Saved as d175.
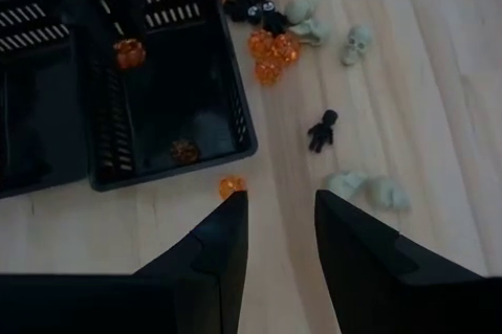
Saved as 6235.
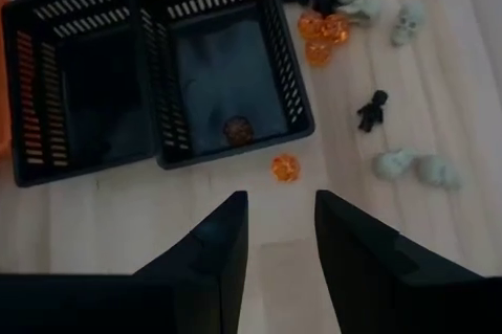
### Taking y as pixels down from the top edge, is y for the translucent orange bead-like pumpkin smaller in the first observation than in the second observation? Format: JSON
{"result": "yes"}

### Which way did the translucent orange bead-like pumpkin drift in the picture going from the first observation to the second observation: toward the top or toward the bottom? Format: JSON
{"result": "toward the bottom"}

